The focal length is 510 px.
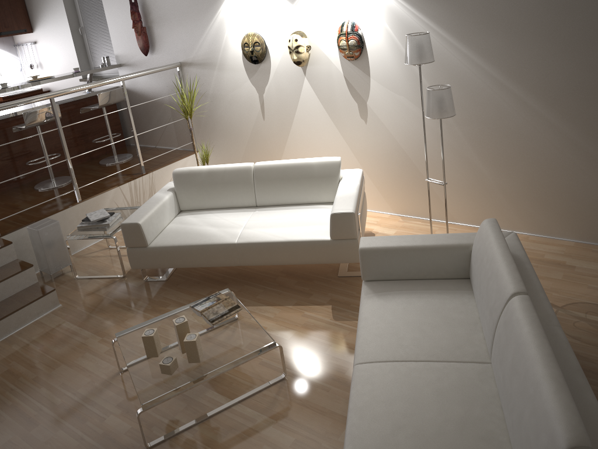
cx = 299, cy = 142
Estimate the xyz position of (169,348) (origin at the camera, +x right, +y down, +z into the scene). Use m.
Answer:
(-0.72, 1.14, 2.84)

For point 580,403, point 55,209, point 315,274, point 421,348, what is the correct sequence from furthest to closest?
point 55,209 > point 315,274 > point 421,348 > point 580,403

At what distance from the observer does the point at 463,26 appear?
150 inches

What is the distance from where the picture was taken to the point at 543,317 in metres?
2.16

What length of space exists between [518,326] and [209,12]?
4.26m

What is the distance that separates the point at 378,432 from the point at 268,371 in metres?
1.10

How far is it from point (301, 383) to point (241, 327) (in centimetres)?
45

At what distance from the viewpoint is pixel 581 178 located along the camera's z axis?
3.65m

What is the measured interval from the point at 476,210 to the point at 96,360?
3.01m

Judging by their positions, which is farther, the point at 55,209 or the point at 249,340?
the point at 55,209

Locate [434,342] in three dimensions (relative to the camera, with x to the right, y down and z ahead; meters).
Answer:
(0.63, 0.92, 2.37)

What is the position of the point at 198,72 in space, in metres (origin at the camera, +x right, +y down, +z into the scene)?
(-1.10, -0.77, 5.60)

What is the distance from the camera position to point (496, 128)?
3894mm

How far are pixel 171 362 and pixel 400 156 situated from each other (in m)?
2.59

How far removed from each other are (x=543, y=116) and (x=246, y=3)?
2830mm

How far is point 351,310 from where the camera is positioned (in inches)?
132

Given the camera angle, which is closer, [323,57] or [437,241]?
[437,241]

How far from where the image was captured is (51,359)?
3.30m

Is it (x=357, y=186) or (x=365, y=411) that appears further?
(x=357, y=186)

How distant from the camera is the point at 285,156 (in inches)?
206

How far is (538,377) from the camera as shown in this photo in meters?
1.67

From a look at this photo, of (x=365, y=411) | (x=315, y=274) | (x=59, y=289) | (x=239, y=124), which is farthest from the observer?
(x=239, y=124)

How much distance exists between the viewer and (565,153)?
367cm
